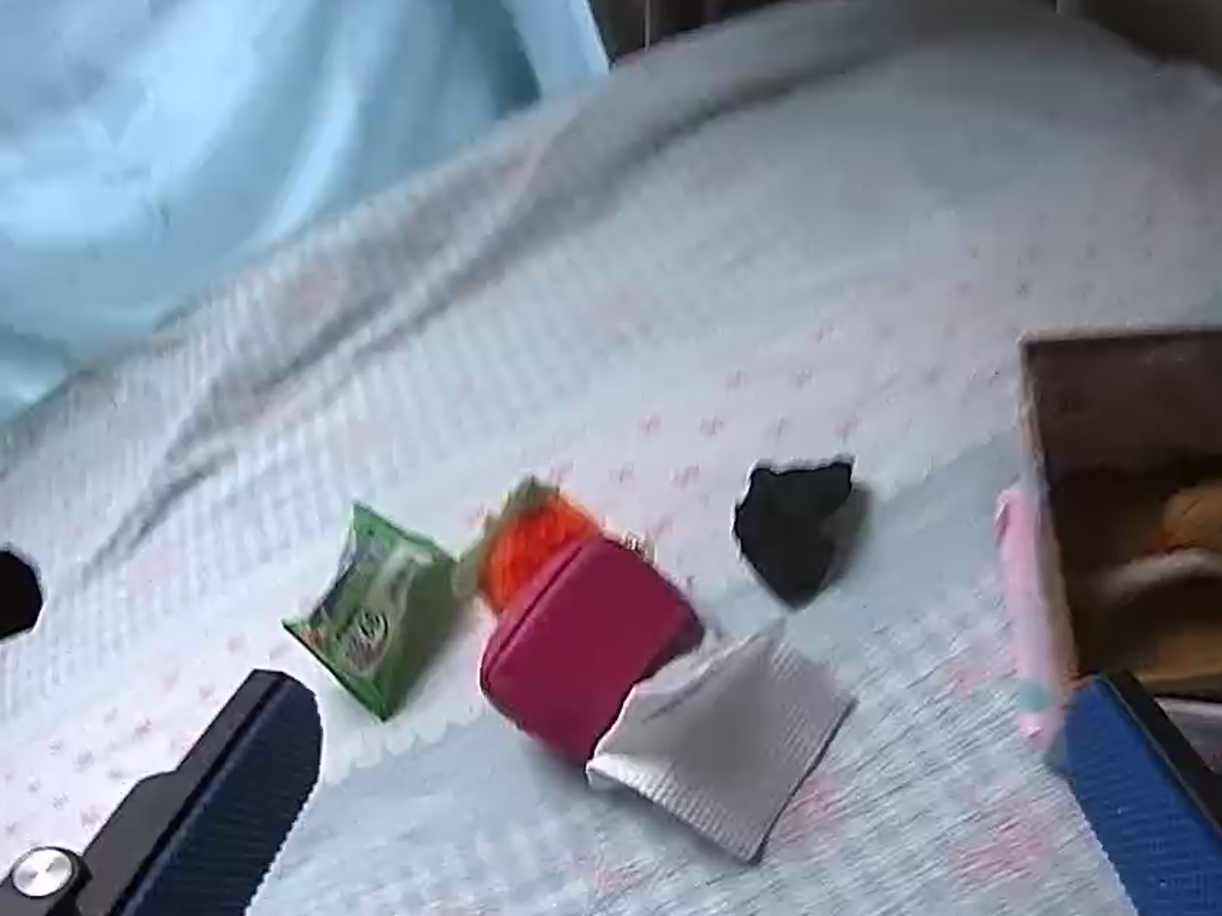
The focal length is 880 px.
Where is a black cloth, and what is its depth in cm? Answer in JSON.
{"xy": [794, 521], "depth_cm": 44.8}
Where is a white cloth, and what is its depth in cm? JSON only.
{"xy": [727, 732], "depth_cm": 37.7}
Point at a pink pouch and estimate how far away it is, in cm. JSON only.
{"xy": [583, 639], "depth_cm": 40.5}
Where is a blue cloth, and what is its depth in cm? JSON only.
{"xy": [84, 26], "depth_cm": 72.1}
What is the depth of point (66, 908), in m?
0.061
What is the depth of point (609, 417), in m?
0.554
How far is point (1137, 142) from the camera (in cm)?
59.5
